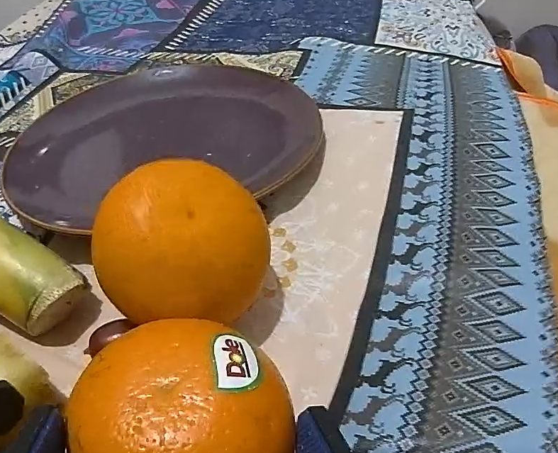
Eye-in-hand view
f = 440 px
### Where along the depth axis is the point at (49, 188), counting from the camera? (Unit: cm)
Around 23.0 cm

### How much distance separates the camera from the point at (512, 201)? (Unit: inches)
Around 8.5 in

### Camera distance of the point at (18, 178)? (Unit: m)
Around 0.227 m

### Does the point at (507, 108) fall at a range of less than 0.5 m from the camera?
Yes

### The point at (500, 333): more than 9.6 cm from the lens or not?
Yes

